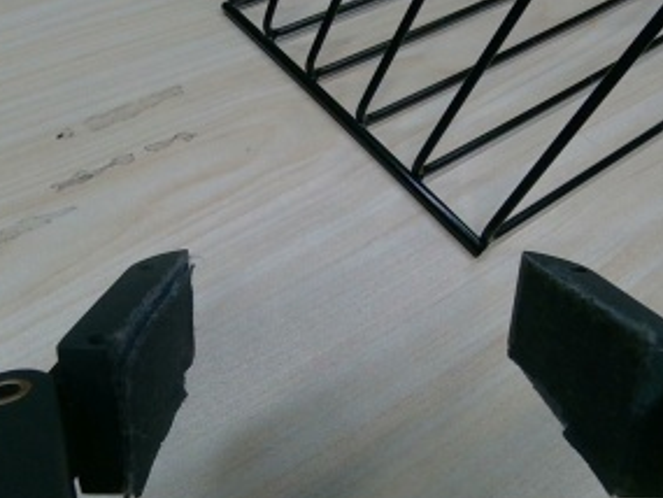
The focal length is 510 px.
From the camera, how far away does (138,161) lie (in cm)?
17.9

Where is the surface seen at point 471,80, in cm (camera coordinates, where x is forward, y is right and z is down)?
(17.2, 4.7, -5.7)

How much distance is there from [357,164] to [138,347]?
0.128m

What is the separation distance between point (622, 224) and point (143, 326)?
0.163 metres

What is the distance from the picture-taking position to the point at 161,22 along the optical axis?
226 mm

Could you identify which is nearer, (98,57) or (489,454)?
(489,454)

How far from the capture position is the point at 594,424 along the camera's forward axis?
0.255 feet

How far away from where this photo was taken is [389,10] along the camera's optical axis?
0.238 meters

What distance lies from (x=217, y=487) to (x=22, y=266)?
9.3cm

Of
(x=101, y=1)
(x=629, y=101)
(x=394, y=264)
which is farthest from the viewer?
(x=101, y=1)

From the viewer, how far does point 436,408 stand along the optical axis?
5.36 inches

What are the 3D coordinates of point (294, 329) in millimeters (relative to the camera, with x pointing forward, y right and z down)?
(147, -11, 23)

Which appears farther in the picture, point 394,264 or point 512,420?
point 394,264

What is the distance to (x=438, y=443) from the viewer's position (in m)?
0.131

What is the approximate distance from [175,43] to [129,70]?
0.025 metres

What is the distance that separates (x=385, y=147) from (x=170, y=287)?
0.396ft

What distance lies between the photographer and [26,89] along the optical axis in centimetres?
19.8

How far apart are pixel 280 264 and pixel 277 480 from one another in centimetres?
6.3

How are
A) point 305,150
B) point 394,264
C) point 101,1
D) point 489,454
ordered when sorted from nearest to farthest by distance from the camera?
point 489,454, point 394,264, point 305,150, point 101,1

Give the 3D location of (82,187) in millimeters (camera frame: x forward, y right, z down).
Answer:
(172, -87, -21)

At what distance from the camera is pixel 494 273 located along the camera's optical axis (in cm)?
16.1

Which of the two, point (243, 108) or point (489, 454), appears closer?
point (489, 454)

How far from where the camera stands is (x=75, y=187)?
17.1cm
